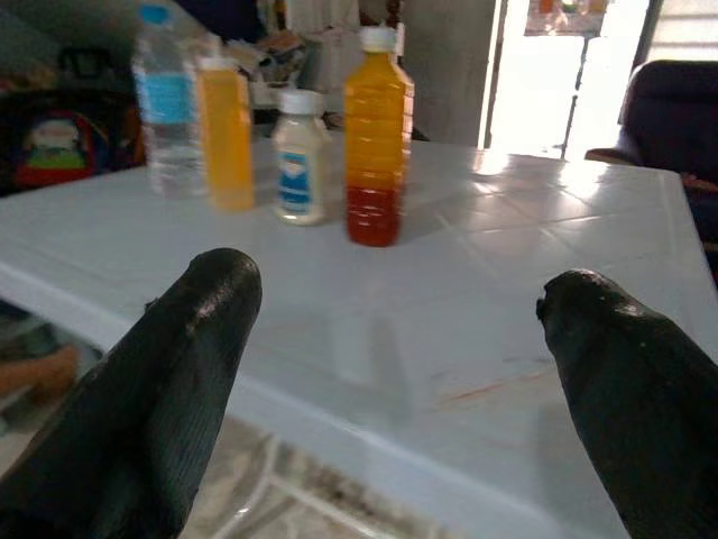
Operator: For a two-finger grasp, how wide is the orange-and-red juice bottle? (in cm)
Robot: Around 6.0cm.
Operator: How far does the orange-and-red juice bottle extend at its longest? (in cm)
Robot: Around 19.3cm.
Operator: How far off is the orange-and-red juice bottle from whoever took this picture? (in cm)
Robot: Around 39.8cm.
